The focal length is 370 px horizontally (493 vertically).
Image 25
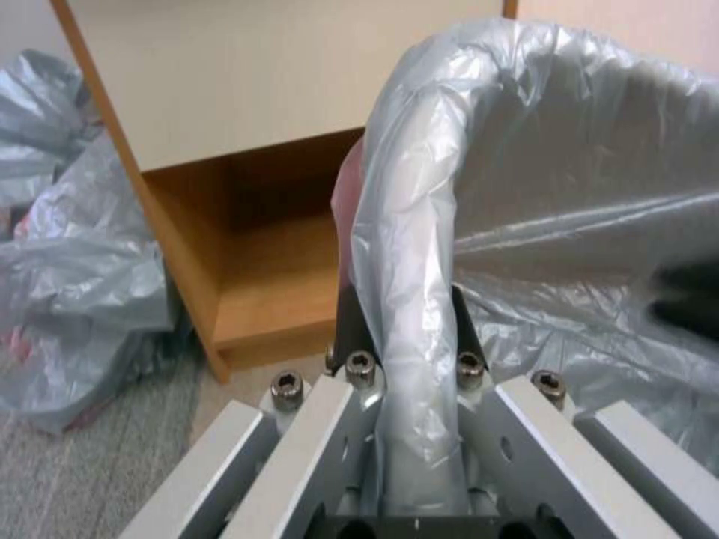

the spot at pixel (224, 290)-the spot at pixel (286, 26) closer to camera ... The spot at pixel (286, 26)
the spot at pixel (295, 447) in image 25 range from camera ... 7.4 cm
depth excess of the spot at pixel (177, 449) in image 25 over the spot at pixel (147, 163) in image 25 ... 13.0 cm
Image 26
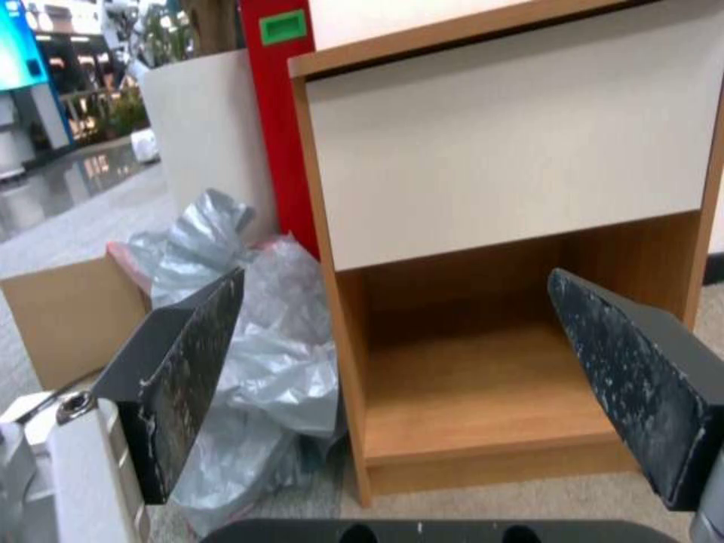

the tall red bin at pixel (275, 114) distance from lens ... 79.4 cm
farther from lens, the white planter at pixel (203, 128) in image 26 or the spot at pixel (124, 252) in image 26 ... The white planter at pixel (203, 128) in image 26
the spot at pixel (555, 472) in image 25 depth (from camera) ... 6.9 cm
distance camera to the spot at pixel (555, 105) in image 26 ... 32.4 cm
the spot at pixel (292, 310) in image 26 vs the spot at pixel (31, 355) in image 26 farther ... The spot at pixel (31, 355) in image 26
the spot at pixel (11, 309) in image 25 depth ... 43.7 cm
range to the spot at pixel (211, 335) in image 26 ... 10.1 cm
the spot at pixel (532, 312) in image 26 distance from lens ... 63.3 cm
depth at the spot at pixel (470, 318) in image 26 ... 65.0 cm
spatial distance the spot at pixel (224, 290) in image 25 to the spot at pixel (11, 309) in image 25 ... 24.4 cm
